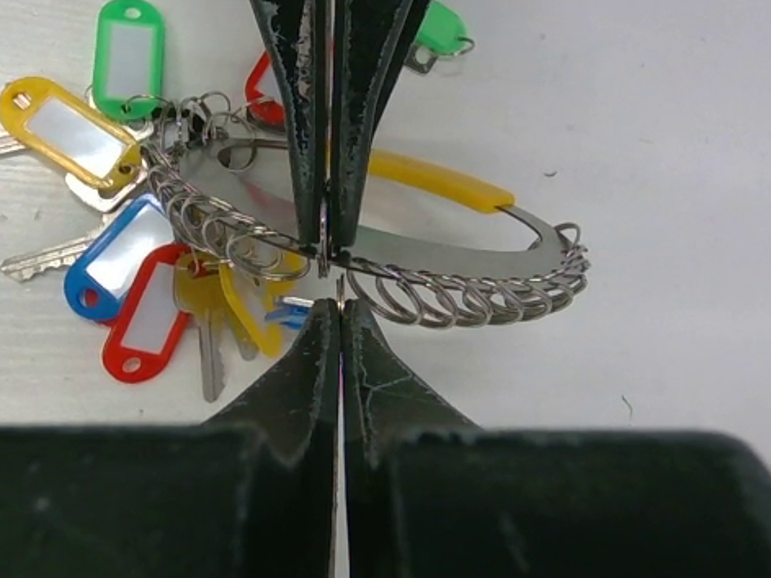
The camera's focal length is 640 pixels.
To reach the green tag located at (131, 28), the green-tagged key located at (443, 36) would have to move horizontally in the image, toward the left.
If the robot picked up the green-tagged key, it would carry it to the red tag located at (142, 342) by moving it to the left in the frame.
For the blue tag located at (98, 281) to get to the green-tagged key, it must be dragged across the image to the right.
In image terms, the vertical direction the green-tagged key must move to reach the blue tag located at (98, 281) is down.
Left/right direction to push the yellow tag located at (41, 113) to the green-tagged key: right.
